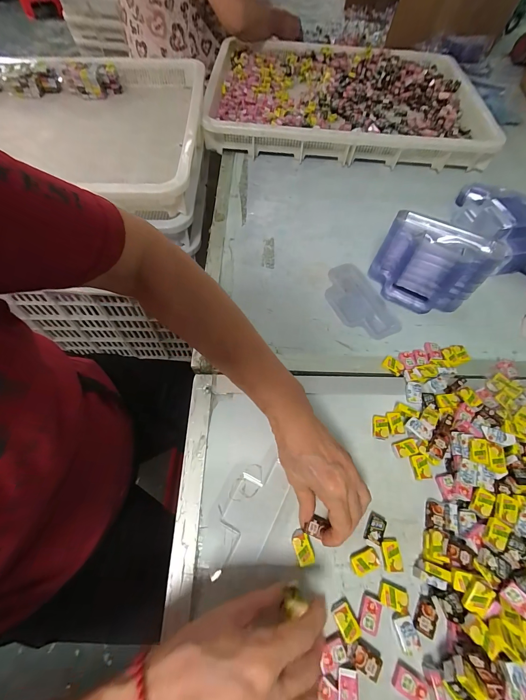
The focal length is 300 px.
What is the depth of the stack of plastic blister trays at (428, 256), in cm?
42.3
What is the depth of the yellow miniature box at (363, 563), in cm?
29.7
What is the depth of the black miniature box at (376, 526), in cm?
31.0
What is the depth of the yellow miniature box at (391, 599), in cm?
28.3
